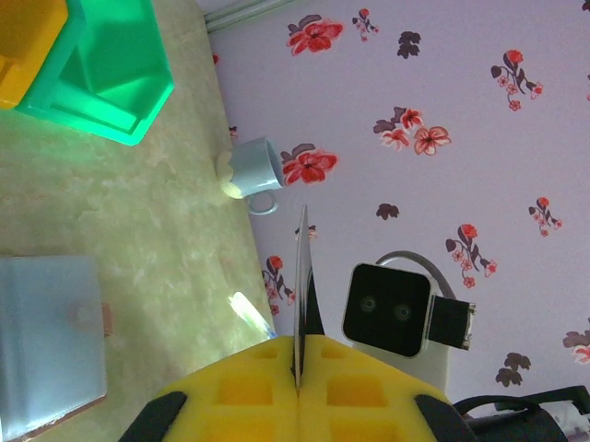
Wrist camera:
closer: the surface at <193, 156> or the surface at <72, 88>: the surface at <72, 88>
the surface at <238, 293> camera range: 21.2 inches
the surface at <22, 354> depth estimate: 7.8 inches
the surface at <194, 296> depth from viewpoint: 16.6 inches
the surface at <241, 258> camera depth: 23.9 inches
